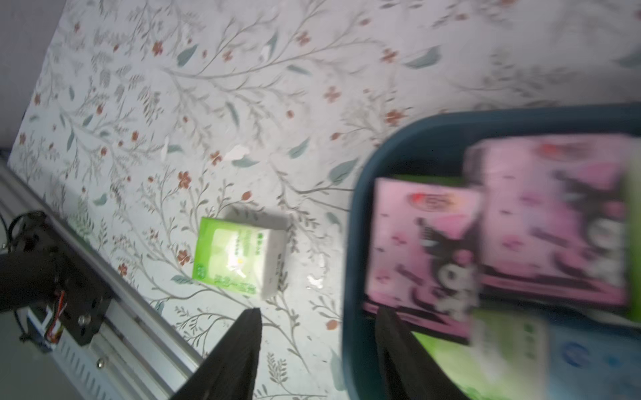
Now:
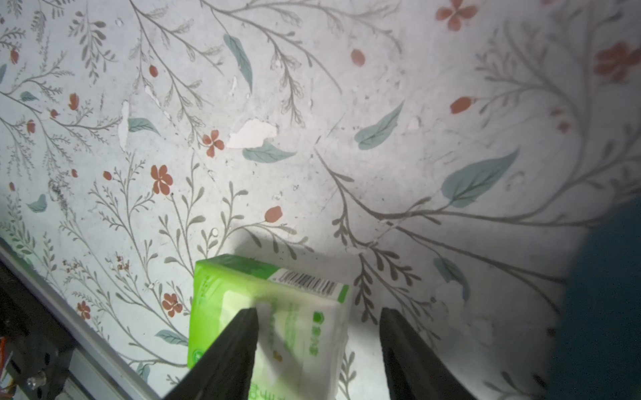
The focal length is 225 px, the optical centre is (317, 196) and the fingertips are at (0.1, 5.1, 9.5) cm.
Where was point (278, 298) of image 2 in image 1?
[242, 230]
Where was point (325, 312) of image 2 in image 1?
[264, 232]
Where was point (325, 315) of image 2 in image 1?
[264, 234]
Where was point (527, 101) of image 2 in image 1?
[361, 134]
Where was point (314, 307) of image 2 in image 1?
[259, 231]
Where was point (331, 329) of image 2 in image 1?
[267, 240]
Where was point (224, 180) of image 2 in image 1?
[220, 178]
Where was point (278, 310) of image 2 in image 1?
[241, 235]
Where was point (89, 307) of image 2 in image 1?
[126, 266]
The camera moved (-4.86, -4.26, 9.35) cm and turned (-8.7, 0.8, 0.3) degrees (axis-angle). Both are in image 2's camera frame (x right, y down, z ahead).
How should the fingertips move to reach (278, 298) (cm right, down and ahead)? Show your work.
In image 1: (242, 230)
Lens distortion: small
Without the rotation = (242, 230) rotated by (8.7, -0.8, -0.3) degrees = (239, 196)
Shift in y = 196 - 298 = -102 px
Pixels from centre = 196 - 196 = 0 px
Depth = (focal length * move down - pixels from centre * move ahead) / shift = (225 * (-4.26) - 0 * 9.35) / (-102) = (-958.5 - 0) / (-102) = -958.5 / (-102) = 9.4 cm
Right of the camera: about -1.6 cm
Down from the camera: about 4.0 cm
Offset = (right, down, depth) - fingertips = (-1.6, 4.0, 9.4) - (0.1, 5.1, 9.5) = (-1.7, -1.1, -0.1) cm
Between the fingers? yes
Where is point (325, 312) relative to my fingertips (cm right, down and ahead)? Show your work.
In image 1: (264, 232)
Lens distortion: small
Without the rotation = (264, 232) rotated by (8.7, -0.8, -0.3) degrees = (261, 198)
Shift in y = 198 - 312 = -114 px
Pixels from centre = 198 - 196 = 2 px
Depth = (focal length * move down - pixels from centre * move ahead) / shift = (225 * (-4.26) - 2 * 9.35) / (-114) = (-958.5 - 18.7) / (-114) = -977.2 / (-114) = 8.6 cm
Right of the camera: about 0.3 cm
Down from the camera: about 4.1 cm
Offset = (right, down, depth) - fingertips = (0.3, 4.1, 8.6) - (0.1, 5.1, 9.5) = (0.2, -1.0, -0.9) cm
Between the fingers? maybe
